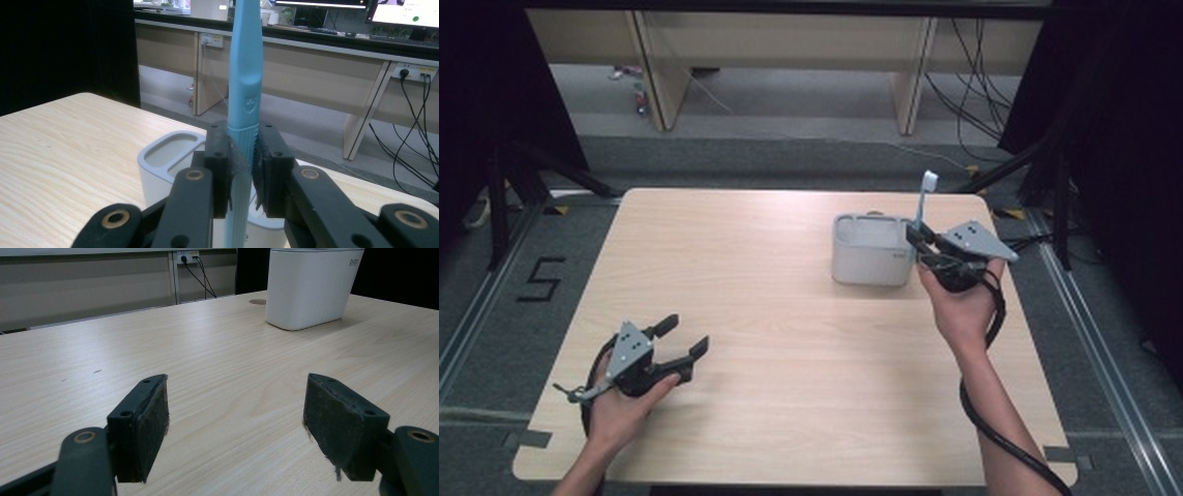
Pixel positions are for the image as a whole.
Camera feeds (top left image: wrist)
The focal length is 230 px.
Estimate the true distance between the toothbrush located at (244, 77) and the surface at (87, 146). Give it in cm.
41.4cm.
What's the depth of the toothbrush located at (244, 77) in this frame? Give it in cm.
7.7cm.
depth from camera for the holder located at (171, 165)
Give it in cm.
20.2cm.
